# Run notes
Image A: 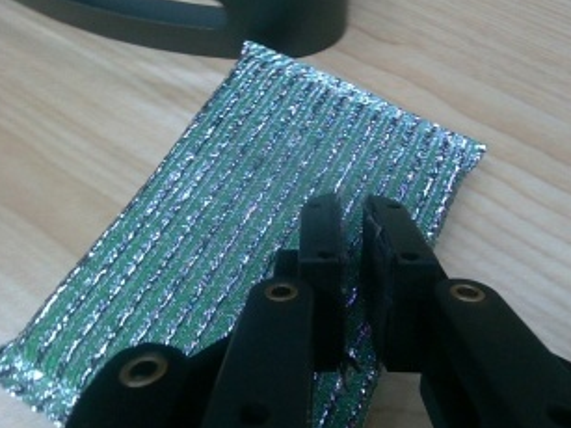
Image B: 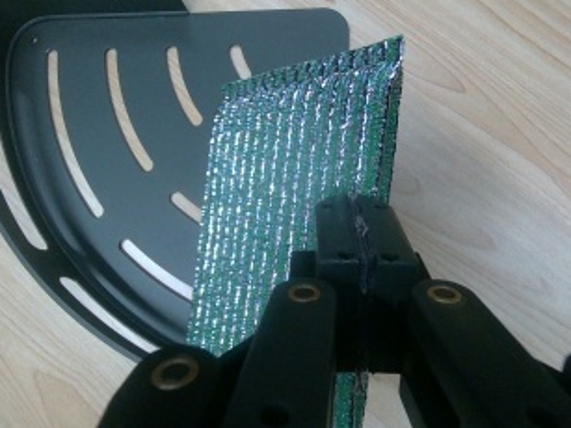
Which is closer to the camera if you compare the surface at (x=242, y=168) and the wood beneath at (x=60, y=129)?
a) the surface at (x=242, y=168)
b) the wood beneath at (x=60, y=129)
a
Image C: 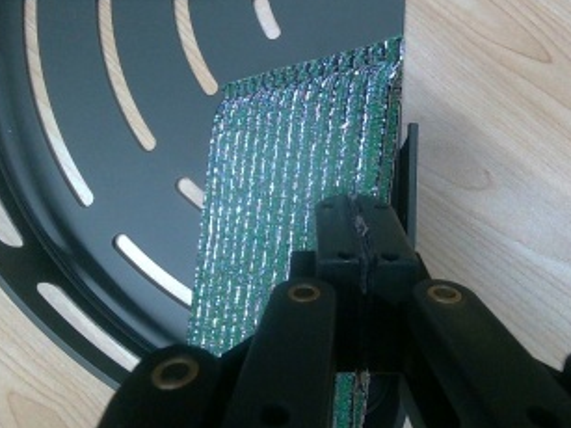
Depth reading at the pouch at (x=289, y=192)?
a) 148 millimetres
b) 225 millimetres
a
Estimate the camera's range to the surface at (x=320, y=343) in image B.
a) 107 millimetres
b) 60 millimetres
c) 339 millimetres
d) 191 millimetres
b
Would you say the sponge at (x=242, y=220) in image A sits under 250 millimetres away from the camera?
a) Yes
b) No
a
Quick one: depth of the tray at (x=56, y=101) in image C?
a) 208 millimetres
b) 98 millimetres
a
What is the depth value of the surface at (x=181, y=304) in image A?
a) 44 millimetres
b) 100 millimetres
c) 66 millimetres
b
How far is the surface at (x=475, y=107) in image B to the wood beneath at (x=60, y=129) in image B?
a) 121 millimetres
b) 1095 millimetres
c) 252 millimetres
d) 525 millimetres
c
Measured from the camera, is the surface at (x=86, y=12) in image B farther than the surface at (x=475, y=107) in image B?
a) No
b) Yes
b
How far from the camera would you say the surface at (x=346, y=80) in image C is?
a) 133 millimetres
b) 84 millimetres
a
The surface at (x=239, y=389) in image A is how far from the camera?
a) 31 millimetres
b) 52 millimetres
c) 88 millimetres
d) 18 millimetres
b
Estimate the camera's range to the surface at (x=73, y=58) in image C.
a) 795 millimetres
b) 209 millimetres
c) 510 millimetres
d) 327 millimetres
b
